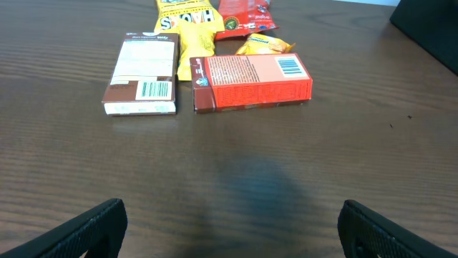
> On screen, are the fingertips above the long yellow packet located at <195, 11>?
No.
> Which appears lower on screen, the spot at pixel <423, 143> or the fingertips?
The fingertips.
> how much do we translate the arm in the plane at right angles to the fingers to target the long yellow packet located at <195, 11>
6 centimetres left, then 8 centimetres up.
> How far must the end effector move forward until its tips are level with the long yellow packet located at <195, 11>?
Approximately 36 centimetres.
